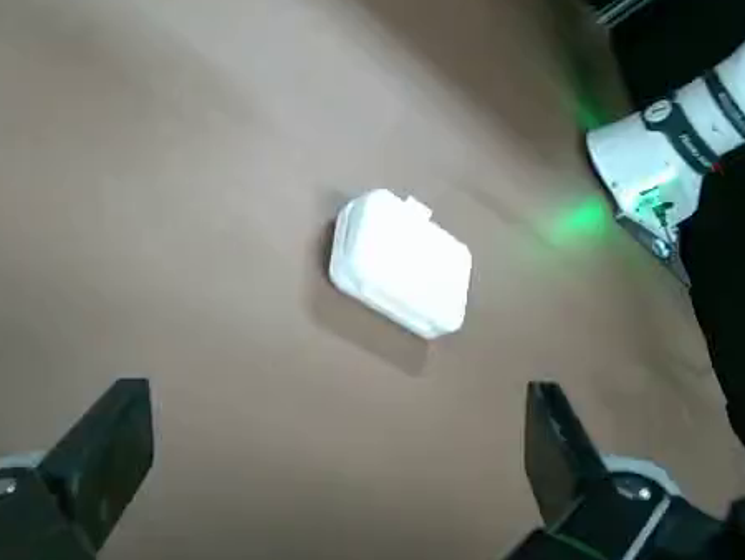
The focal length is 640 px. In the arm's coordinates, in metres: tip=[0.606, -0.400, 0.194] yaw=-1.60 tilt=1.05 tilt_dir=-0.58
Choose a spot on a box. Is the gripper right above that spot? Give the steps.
Box: pixel (403, 262)
Going straight down, the gripper lands at: (53, 527)
Error right in the image ≈ 0.170 m
Error up in the image ≈ 0.190 m
Image right, in the arm's axes = (cos(yaw), sin(yaw)) = (cos(-1.60), sin(-1.60)) = (-0.029, -1.000)
Image up, in the arm's axes = (-sin(yaw), cos(yaw)) = (1.000, -0.029)
Move = error right × image right + error up × image up = 0.170 × (-0.029, -1.000) + 0.190 × (1.000, -0.029) = (0.185, -0.176) m
Target = tip + move = (0.606, -0.400) + (0.185, -0.176) = (0.791, -0.576) m
Length of the move = √(0.185² + (-0.176)²) = 0.255 m
Lined up (within 0.02 m)? 0.255 ≥ 0.02, so no
